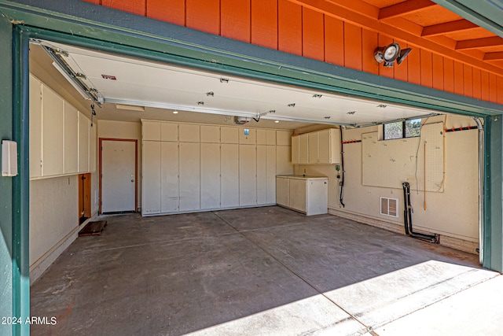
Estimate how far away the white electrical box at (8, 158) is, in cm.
91.0
